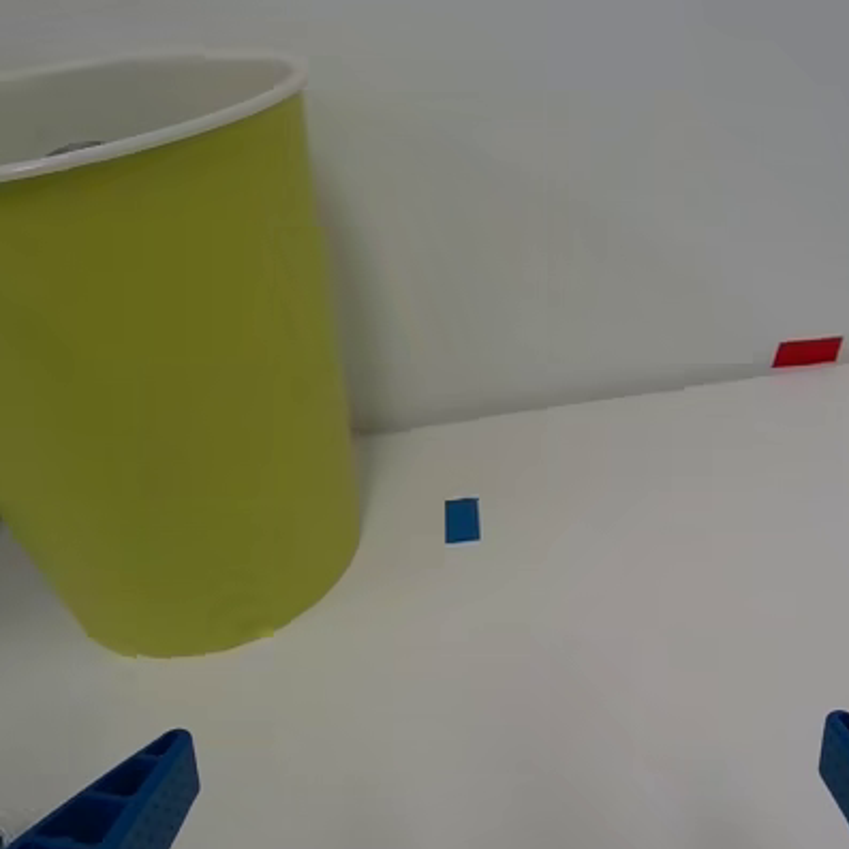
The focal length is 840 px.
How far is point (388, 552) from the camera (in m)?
0.445
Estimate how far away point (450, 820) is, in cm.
31.9
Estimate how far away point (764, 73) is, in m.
0.433
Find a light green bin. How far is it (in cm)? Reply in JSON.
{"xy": [163, 351], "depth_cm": 29.9}
